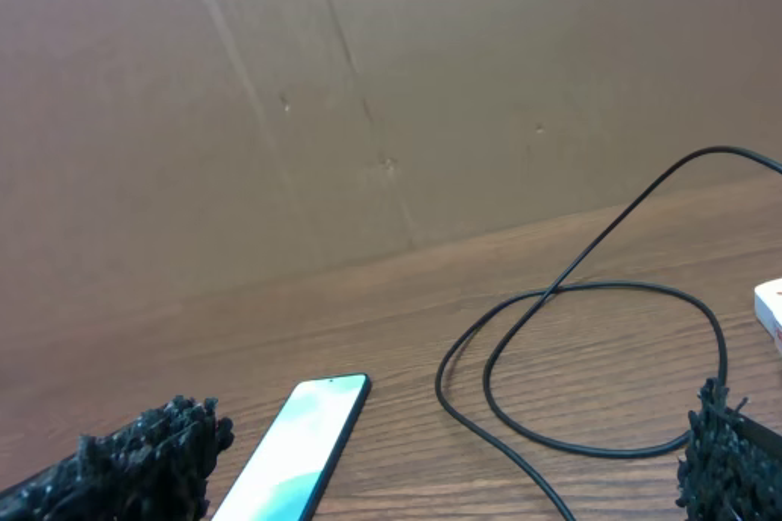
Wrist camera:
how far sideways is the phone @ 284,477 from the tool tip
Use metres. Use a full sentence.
The arm's lateral step to align the jaws with the phone @ 284,477 is 0.124 m to the left.
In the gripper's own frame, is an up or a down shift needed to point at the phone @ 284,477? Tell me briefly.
The gripper should go down.
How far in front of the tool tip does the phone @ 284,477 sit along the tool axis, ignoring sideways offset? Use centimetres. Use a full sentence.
Along the gripper's pointing direction, the phone @ 284,477 lies ahead of the fingertips by 17.7 cm.
